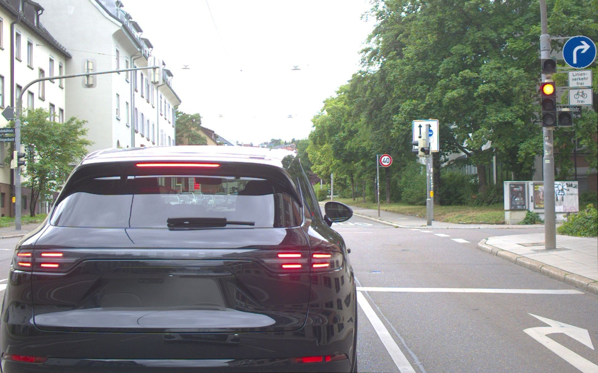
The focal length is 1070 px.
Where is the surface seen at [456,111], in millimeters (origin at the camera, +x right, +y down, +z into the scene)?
(6303, -2810, 42137)

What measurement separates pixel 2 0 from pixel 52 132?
6.72 meters

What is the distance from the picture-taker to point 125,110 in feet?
228

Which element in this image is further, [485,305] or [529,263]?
[529,263]

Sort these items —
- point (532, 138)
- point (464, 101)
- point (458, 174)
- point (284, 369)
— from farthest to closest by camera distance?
point (458, 174)
point (464, 101)
point (532, 138)
point (284, 369)

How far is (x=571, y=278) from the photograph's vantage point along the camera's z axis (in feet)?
49.9

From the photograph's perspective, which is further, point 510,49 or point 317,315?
point 510,49

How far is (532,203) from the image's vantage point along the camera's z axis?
36532mm

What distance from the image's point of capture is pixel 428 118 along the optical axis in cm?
4338

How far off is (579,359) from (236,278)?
15.3ft

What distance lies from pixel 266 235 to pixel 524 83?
118 feet

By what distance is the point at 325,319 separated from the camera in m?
5.40

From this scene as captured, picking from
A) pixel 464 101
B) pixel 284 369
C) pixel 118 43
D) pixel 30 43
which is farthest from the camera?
pixel 118 43

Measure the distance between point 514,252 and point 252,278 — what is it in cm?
1502

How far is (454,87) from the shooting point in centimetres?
4185

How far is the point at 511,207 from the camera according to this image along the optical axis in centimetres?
4401

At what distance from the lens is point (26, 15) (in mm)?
54733

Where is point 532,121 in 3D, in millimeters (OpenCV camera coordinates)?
(9583, -2475, 43365)

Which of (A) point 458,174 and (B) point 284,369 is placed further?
(A) point 458,174

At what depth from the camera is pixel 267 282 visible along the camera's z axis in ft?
17.5

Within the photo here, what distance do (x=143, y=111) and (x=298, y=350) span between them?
73.6 meters

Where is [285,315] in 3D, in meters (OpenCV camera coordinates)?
(-0.06, 0.68, 5.46)

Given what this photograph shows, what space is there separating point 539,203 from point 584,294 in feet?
76.2
